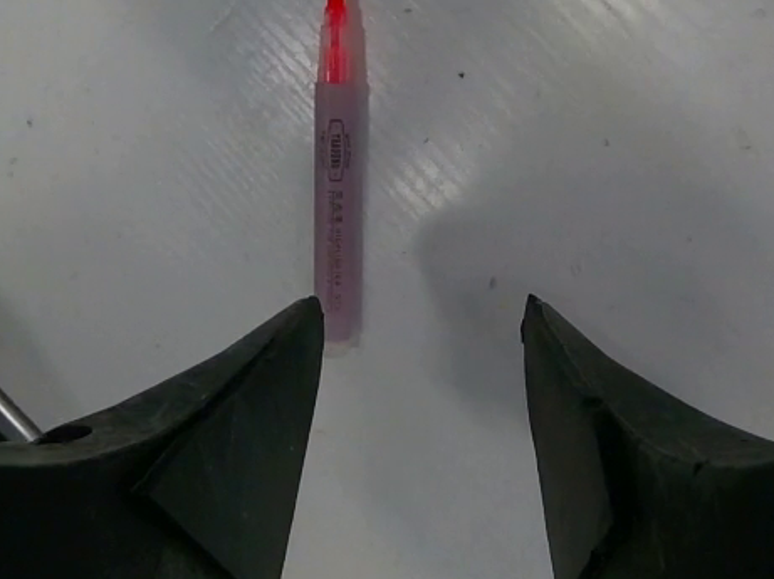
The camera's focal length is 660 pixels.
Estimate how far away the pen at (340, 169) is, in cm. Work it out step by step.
Actual size ~ 1.3 cm
Endpoints: (316, 169), (361, 169)
Size in the image = 361 - 316 = 45 px
Depth = focal length * actual size / size in the image = 660 * 1.3 / 45 = 19.1 cm
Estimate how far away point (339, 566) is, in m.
0.223
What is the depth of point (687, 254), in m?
0.177
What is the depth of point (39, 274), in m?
0.226
